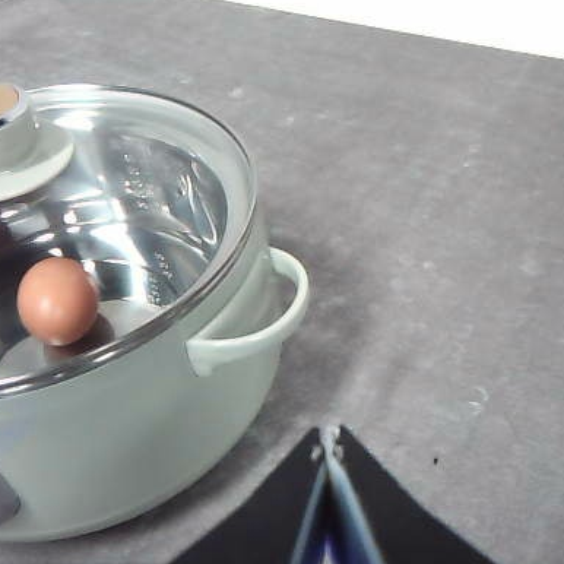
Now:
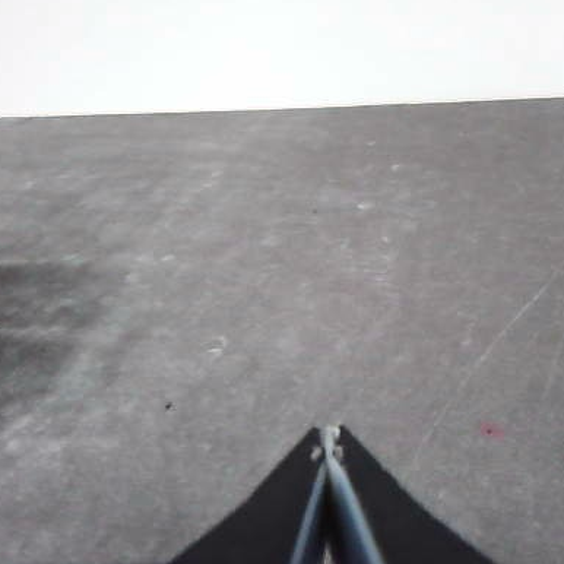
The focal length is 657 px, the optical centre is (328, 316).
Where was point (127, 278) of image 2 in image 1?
[392, 283]
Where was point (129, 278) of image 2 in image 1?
[393, 283]
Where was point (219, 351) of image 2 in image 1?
[480, 406]
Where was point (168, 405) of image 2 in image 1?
[436, 459]
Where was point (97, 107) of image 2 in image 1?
[348, 13]
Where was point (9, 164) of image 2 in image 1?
[268, 85]
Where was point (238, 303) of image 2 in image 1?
[499, 348]
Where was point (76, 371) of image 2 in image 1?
[353, 393]
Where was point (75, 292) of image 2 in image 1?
[344, 290]
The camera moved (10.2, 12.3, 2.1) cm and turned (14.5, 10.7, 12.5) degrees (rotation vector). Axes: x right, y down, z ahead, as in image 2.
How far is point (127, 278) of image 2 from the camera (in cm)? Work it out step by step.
Match in image 1: (392, 283)
Lens distortion: small
Corrected for the turn = (392, 283) rotated by (-14.5, -10.7, -12.5) degrees = (279, 450)
Parallax in y = 450 - 278 = 172 px
Pixels from centre = 450 - 316 = 134 px
Depth = (focal length * move down - pixels from centre * move ahead) / parallax = (657 * 12.3 - 134 * 2.1) / 172 = (8081.1 - 281.4) / 172 = 7799.7 / 172 = 45.3 cm
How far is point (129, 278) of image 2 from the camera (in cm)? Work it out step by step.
Match in image 1: (393, 283)
Lens distortion: small
Corrected for the turn = (393, 283) rotated by (-14.5, -10.7, -12.5) degrees = (280, 450)
Parallax in y = 450 - 278 = 172 px
Pixels from centre = 450 - 316 = 134 px
Depth = (focal length * move down - pixels from centre * move ahead) / parallax = (657 * 12.3 - 134 * 2.1) / 172 = (8081.1 - 281.4) / 172 = 7799.7 / 172 = 45.3 cm
